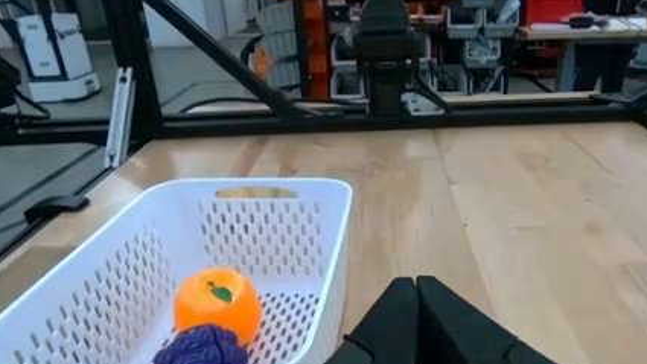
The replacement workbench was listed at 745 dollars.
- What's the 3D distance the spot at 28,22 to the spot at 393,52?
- 3630 millimeters
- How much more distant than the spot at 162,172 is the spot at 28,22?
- 2895 millimeters
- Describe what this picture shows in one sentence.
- A white perforated basket holding a round orange item and a lumpy dark purple item sits on a wooden table beside a black gripper, with a cluttered workspace behind.
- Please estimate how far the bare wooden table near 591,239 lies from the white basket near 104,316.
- 375 millimeters
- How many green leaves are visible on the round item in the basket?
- There is one green leaf.
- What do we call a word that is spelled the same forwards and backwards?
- It is called a palindrome.
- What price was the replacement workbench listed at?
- 745 dollars
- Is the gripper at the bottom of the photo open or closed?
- The gripper appears to be closed.
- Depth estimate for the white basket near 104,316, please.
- 294 millimeters
